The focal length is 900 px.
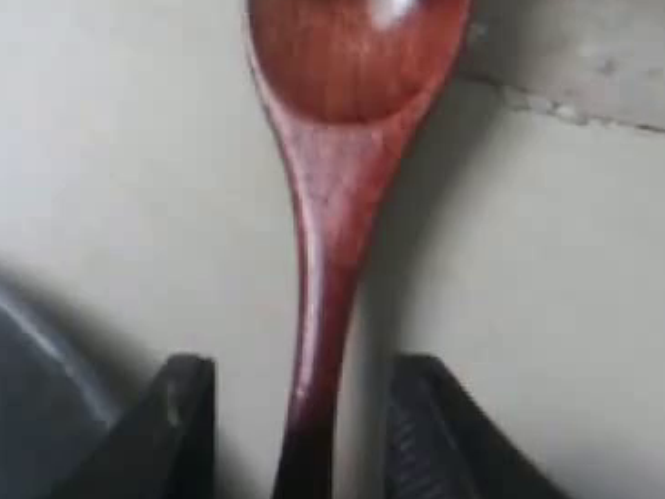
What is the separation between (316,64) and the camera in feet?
0.483

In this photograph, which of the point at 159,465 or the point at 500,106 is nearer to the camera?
the point at 159,465

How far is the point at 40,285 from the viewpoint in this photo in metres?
0.154

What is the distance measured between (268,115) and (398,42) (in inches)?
0.97

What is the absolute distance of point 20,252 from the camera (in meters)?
0.155

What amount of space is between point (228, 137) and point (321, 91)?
0.81 inches

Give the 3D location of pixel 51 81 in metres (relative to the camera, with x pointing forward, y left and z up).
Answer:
(0.161, 0.051, 0.031)

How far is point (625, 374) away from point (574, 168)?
34 millimetres

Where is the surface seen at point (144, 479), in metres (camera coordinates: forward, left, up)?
(0.085, 0.017, -0.021)

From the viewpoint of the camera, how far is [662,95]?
0.152 m

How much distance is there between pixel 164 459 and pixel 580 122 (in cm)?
9.6

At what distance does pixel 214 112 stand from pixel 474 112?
4.6 centimetres

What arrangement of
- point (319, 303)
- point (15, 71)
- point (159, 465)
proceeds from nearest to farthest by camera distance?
point (159, 465) < point (319, 303) < point (15, 71)

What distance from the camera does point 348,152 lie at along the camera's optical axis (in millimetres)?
143

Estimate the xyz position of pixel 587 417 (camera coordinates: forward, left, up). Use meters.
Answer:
(0.145, -0.040, -0.026)

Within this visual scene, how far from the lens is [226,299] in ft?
0.499

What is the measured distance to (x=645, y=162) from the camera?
0.494 ft

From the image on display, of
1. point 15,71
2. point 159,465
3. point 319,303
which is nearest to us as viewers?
point 159,465

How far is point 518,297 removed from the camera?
14.9 centimetres

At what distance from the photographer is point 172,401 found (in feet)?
0.330

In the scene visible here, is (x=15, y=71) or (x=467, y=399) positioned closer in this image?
(x=467, y=399)

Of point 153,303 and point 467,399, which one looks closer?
point 467,399
